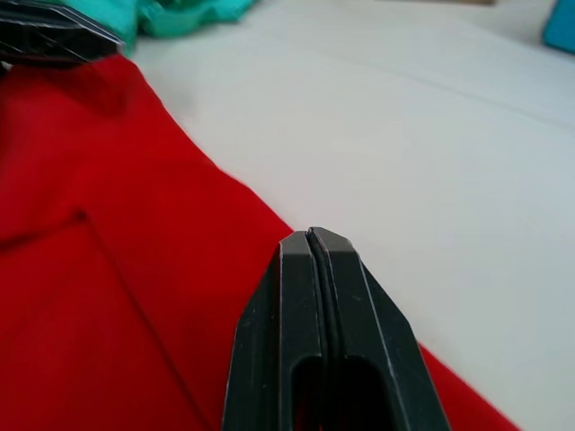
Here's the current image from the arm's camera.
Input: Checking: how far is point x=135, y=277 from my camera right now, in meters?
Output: 0.118 m
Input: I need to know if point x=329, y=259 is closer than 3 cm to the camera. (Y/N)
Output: N
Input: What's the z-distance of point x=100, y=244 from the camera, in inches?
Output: 5.1 in
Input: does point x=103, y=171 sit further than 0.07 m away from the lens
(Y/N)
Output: Y
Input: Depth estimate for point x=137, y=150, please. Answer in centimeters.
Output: 16.5 cm
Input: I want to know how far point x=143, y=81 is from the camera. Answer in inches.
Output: 7.9 in
